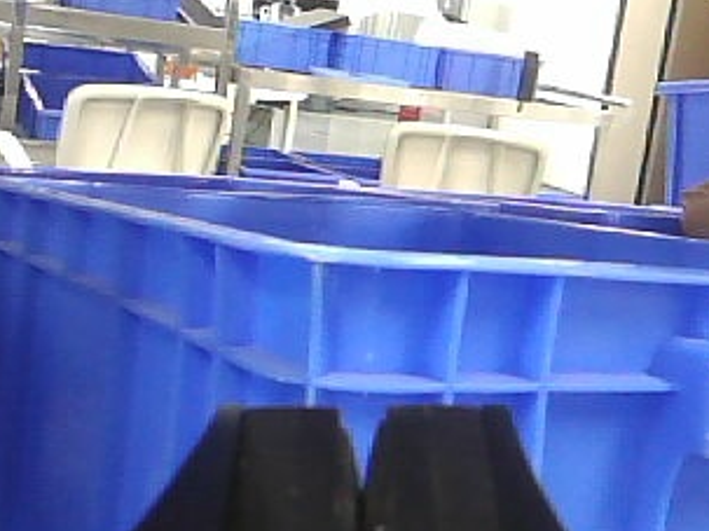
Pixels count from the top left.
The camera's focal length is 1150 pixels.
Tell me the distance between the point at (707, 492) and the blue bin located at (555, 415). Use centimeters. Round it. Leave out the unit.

6

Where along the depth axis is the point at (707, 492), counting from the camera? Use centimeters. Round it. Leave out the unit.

32

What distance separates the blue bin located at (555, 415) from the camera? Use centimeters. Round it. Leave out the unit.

29

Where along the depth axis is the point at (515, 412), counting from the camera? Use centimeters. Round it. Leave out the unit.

28

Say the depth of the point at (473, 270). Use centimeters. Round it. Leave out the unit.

27

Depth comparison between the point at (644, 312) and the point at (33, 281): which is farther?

point at (33, 281)

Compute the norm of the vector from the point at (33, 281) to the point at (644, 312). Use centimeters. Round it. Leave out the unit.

28

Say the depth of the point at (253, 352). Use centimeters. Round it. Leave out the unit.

27

